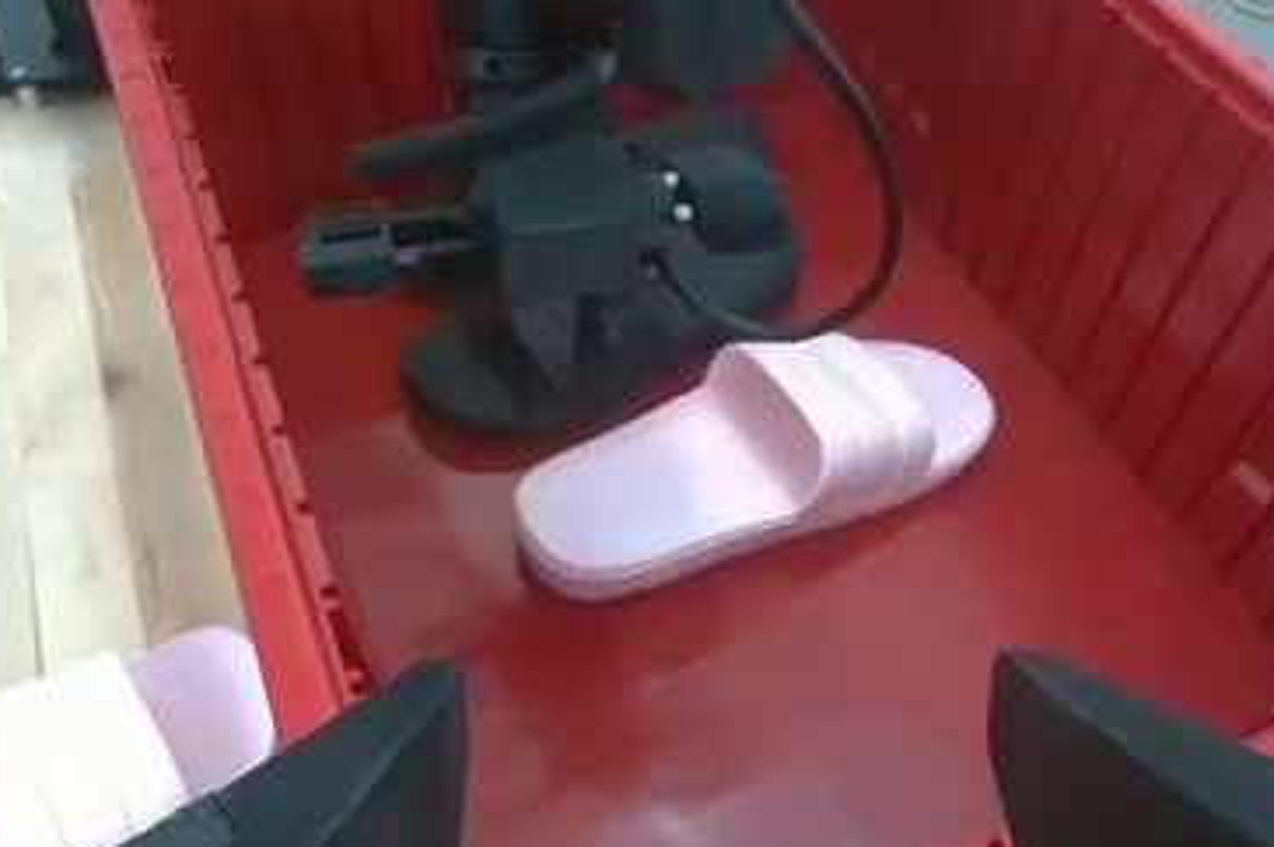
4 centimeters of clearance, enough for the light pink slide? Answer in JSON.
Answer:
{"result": false}
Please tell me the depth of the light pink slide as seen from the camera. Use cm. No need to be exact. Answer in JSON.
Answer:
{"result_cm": 55}
